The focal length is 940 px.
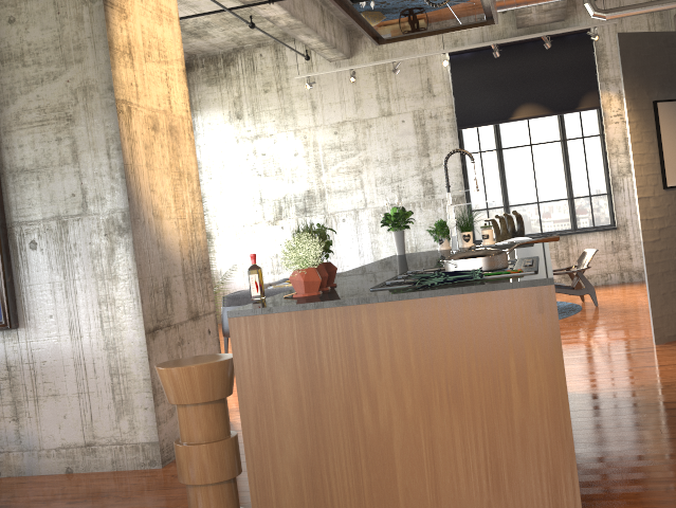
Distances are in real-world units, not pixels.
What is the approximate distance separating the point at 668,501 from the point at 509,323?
6.20 ft

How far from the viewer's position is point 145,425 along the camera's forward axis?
261 inches

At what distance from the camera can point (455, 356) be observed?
11.5 ft

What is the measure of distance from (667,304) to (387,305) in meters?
6.86

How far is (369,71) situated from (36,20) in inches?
442

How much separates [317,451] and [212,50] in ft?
49.9

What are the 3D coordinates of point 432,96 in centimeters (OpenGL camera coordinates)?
(170, 286, -1720)

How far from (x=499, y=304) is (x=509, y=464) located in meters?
0.59

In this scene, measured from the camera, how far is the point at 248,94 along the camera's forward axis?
705 inches

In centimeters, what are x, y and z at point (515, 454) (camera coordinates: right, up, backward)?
(64, -73, -347)

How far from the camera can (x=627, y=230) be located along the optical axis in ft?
54.5

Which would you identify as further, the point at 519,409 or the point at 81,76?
the point at 81,76

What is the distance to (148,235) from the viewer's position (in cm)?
684

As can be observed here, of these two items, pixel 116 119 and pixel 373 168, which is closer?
pixel 116 119

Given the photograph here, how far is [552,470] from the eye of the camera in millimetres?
3449

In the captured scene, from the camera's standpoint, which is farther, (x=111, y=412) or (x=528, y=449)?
(x=111, y=412)

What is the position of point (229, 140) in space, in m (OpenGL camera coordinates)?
(-2.11, 2.20, -18.04)

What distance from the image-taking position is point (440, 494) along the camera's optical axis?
3.54 metres

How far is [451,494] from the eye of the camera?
3.53 meters

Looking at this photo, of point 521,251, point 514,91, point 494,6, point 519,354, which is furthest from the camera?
point 514,91

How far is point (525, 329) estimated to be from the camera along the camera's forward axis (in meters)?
3.44

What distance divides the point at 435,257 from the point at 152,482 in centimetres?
242

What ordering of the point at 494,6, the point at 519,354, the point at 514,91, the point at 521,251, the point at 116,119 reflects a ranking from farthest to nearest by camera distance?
the point at 514,91, the point at 116,119, the point at 521,251, the point at 494,6, the point at 519,354
